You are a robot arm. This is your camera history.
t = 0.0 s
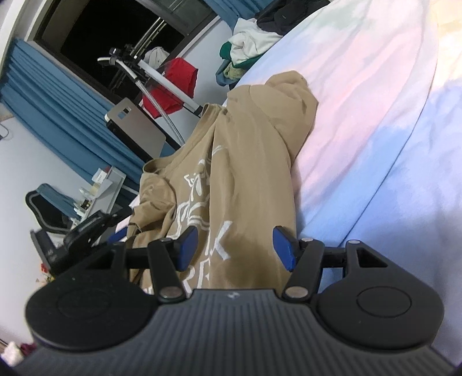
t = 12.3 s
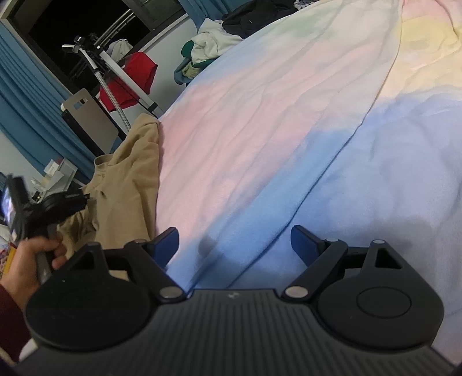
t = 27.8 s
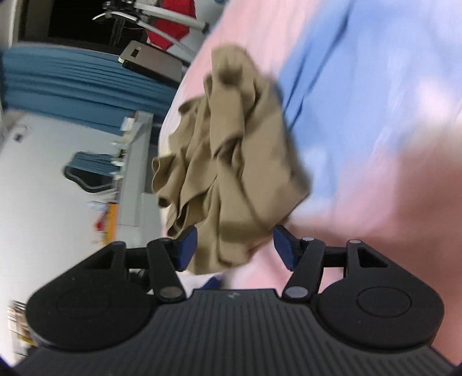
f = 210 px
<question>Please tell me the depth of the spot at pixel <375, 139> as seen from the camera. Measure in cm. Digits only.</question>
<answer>12.3</answer>
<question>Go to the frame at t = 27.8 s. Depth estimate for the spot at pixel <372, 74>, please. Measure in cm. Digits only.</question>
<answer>12.6</answer>
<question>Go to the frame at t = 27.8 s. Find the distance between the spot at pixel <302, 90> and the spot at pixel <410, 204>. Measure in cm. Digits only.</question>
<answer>14.1</answer>
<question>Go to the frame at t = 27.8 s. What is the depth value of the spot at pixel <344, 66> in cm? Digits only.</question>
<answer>14.9</answer>
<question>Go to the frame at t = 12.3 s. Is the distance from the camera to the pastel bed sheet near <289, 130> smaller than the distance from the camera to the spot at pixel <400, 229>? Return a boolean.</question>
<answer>false</answer>
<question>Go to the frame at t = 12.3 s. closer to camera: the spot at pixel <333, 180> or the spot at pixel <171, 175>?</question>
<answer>spot at pixel <333, 180></answer>
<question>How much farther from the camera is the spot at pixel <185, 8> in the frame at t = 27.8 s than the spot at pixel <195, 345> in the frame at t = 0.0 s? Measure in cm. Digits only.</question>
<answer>84.9</answer>
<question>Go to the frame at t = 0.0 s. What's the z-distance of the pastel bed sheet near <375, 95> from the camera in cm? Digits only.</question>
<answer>17.0</answer>
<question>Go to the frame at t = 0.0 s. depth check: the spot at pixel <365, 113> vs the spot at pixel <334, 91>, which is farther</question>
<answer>spot at pixel <334, 91></answer>
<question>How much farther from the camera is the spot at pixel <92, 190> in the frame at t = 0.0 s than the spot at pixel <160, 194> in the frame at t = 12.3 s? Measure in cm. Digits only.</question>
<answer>136.1</answer>
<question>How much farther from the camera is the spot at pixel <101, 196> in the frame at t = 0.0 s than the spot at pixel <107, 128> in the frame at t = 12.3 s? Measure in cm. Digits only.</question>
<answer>46.9</answer>
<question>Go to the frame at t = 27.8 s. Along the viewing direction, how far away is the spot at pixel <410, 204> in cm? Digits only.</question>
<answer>9.5</answer>
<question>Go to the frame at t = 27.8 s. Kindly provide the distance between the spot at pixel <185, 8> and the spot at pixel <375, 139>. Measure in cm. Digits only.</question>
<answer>126.6</answer>
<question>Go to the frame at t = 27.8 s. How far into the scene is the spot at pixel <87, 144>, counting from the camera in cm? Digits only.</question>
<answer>181.6</answer>
